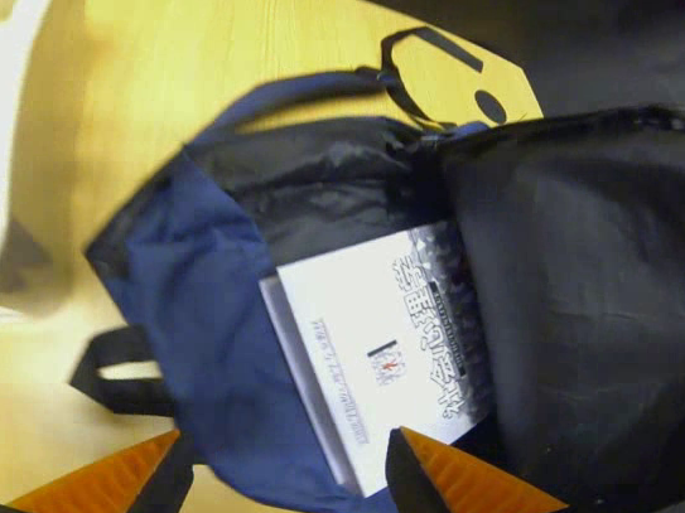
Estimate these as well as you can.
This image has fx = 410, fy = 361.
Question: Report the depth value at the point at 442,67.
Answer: 44.1 cm

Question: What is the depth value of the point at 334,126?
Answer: 24.8 cm

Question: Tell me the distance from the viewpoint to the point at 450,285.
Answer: 28.8 cm

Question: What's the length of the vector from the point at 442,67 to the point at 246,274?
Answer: 39.5 cm

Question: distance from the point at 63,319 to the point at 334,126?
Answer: 22.4 cm

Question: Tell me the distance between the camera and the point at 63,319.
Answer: 20.2 cm

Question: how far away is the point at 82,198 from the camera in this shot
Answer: 22.4 cm

